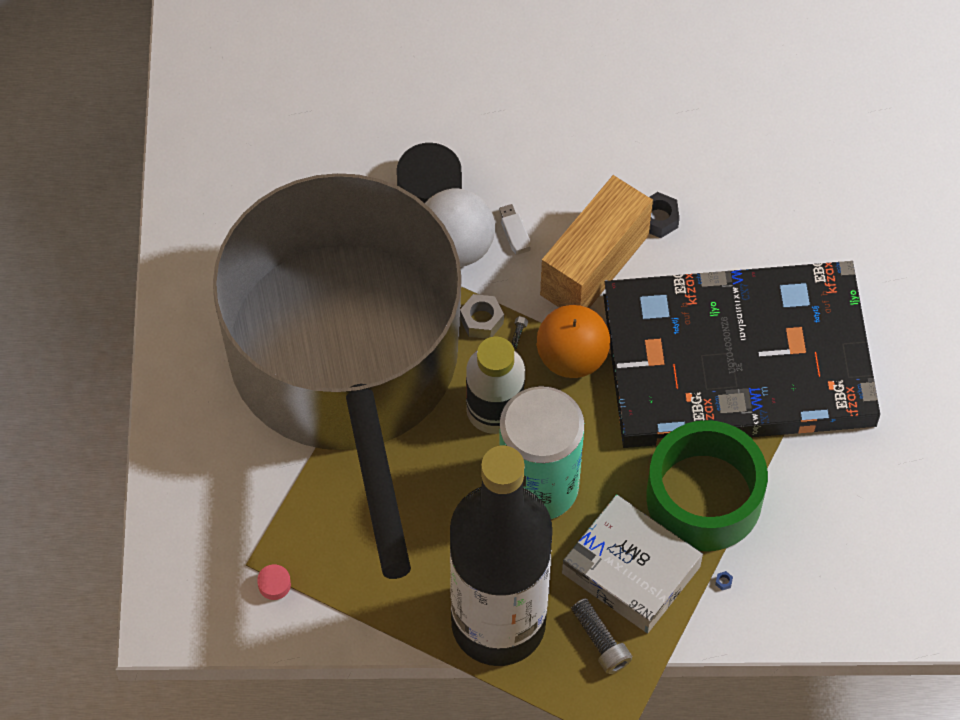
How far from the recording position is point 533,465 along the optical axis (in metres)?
2.12

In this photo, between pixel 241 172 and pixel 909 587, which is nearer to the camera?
pixel 909 587

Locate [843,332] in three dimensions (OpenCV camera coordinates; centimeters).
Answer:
(30.3, -2.3, 227.5)

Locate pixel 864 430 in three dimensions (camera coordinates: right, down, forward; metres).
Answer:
(0.319, 0.059, 2.263)

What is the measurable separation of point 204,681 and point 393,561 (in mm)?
991

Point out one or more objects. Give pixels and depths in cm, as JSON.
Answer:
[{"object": "cap", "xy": [274, 582], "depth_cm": 218.5}, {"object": "nut", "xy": [477, 306], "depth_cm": 230.1}]

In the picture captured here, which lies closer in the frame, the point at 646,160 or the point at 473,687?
the point at 646,160

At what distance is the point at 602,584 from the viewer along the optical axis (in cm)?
216.6

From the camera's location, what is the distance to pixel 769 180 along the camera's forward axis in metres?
2.37

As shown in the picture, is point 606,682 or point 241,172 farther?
point 241,172

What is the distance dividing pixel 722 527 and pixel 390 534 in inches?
11.07

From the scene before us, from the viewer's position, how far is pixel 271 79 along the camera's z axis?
2.42 metres

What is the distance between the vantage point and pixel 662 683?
9.811 ft

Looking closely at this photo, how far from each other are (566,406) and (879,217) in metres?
0.39

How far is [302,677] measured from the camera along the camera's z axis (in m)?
2.19

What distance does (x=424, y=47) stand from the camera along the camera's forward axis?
243.1 cm

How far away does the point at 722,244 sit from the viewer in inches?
92.19

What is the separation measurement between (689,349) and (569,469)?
185 mm
